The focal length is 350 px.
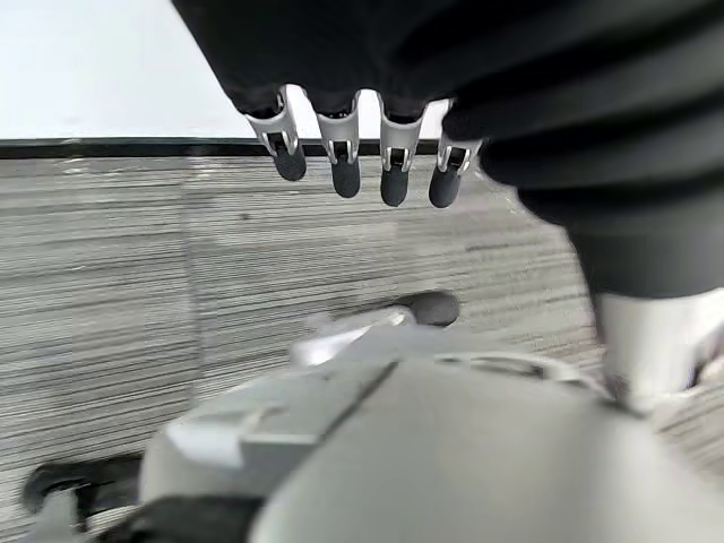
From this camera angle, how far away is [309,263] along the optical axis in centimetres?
60.6

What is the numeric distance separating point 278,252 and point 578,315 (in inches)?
25.54

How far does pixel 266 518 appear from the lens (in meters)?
0.091

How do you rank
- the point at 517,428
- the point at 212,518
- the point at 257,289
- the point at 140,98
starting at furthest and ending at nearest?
the point at 257,289, the point at 140,98, the point at 517,428, the point at 212,518

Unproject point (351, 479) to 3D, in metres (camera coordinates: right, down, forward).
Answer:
(-0.006, 0.053, 0.100)

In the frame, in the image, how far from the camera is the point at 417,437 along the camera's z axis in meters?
0.111

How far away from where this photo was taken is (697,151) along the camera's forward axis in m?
0.052

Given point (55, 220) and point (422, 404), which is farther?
point (55, 220)

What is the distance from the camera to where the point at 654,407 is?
0.116 m

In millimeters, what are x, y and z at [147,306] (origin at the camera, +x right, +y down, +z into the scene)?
(-326, 22, 524)

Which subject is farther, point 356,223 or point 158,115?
point 356,223

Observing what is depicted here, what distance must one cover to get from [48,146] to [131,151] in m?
0.103

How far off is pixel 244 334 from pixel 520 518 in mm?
528

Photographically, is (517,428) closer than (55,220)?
Yes

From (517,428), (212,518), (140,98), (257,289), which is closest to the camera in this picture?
(212,518)

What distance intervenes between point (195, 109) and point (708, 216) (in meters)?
0.562

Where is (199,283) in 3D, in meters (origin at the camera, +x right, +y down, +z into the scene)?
(-0.263, -0.012, 0.549)

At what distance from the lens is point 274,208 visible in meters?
0.597

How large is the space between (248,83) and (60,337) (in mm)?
584

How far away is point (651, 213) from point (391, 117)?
0.099 metres

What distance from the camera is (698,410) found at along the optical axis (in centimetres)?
88.9

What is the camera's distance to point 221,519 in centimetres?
9.1

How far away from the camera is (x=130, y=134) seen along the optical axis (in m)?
0.514
